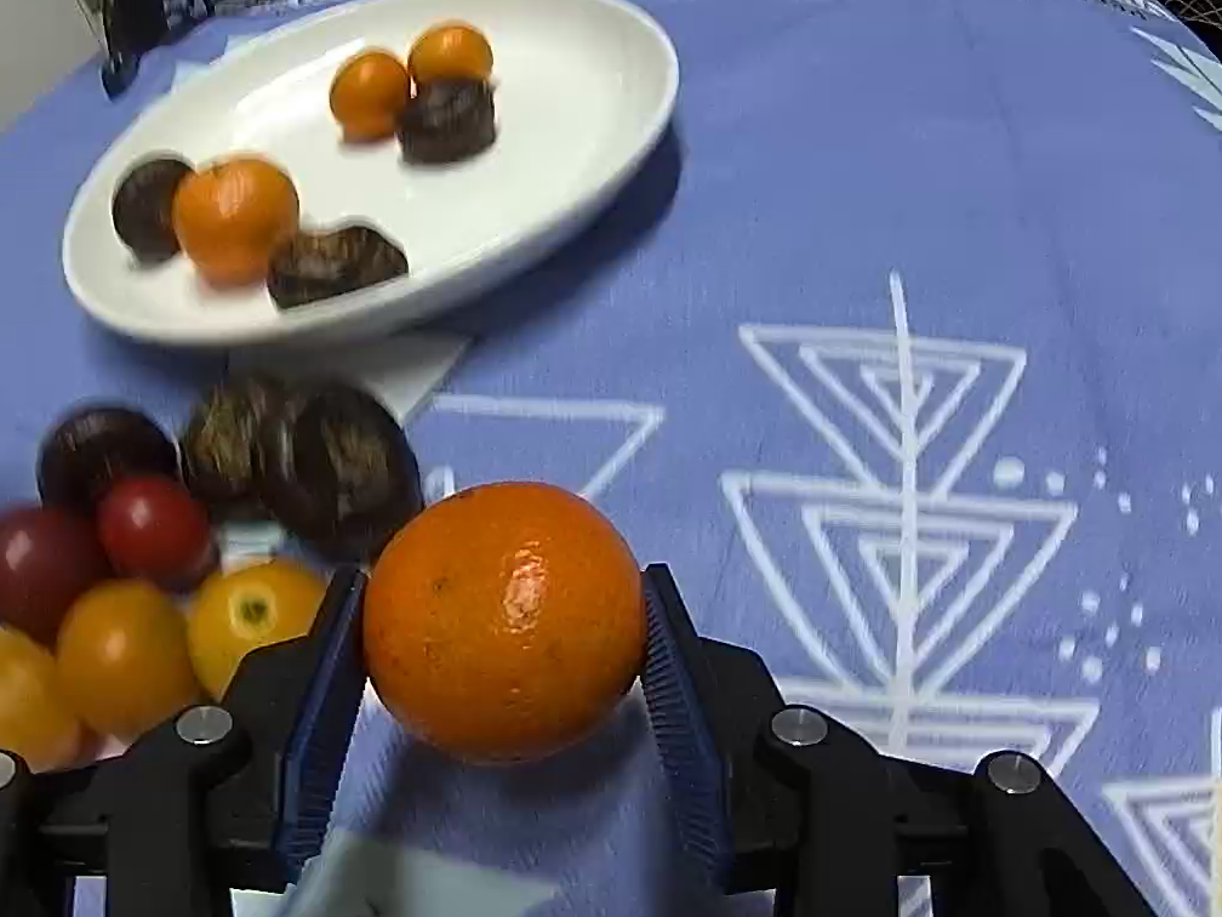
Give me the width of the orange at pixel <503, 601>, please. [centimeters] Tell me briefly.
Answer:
Somewhere near 4.2 centimeters.
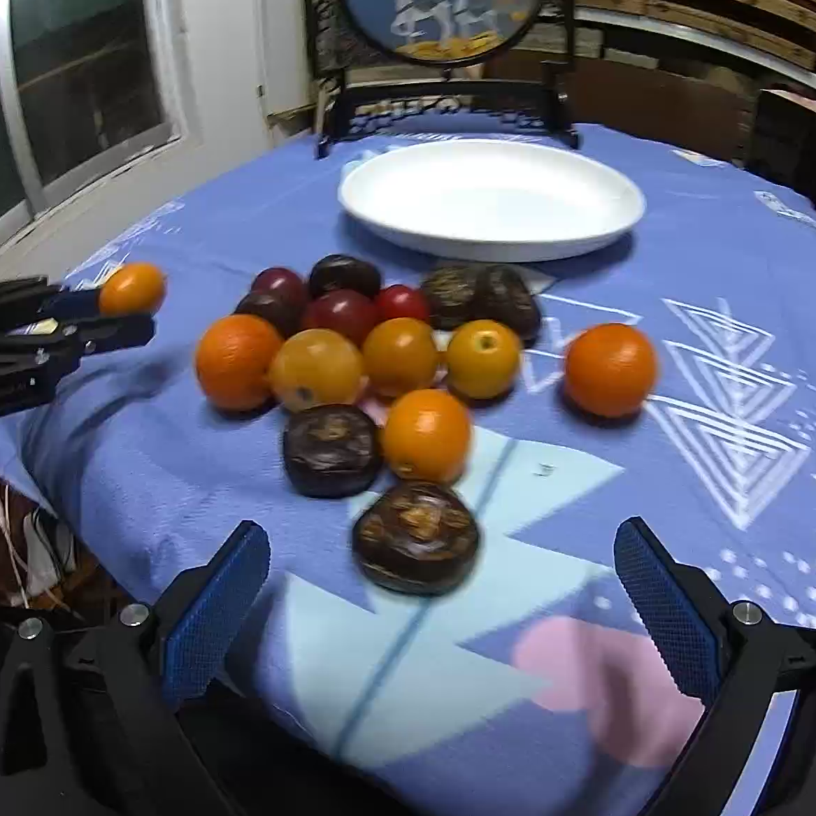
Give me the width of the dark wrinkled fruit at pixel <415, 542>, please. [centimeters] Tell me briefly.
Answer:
Somewhere near 3.8 centimeters.
